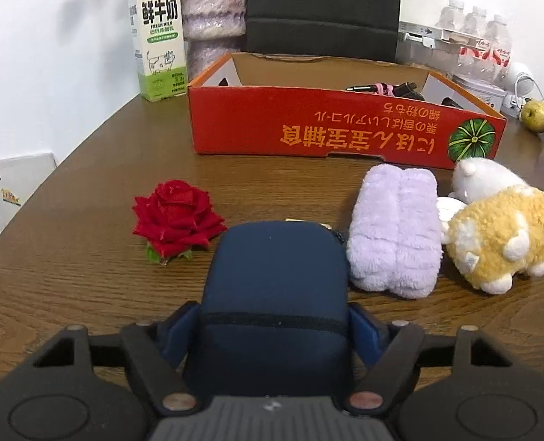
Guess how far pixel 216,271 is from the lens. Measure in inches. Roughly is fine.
Roughly 6 inches from the viewpoint.
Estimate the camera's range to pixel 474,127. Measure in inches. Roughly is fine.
11 inches, roughly.
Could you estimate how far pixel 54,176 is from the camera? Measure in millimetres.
Depth: 295 millimetres.
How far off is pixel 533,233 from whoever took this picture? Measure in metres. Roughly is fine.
Maybe 0.15 metres.
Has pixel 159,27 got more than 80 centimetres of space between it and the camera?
no
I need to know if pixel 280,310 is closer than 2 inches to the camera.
no
